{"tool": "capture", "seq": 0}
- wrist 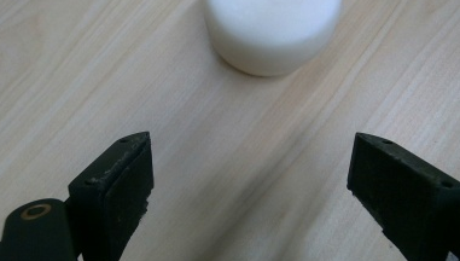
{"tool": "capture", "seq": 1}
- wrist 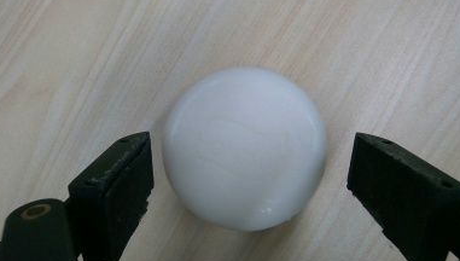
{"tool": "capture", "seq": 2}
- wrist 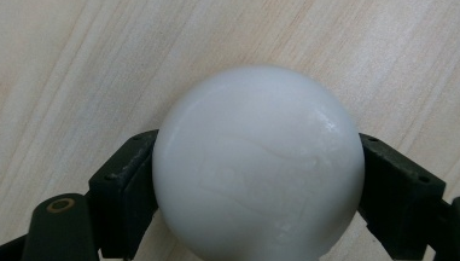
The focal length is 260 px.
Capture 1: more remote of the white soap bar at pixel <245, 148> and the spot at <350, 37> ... spot at <350, 37>
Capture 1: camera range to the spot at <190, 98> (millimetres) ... 100
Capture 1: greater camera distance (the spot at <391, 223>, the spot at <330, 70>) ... spot at <330, 70>
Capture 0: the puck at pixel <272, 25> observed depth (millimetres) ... 111
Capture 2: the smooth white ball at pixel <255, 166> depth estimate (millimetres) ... 71
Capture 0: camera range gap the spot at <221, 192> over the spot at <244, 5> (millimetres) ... 21
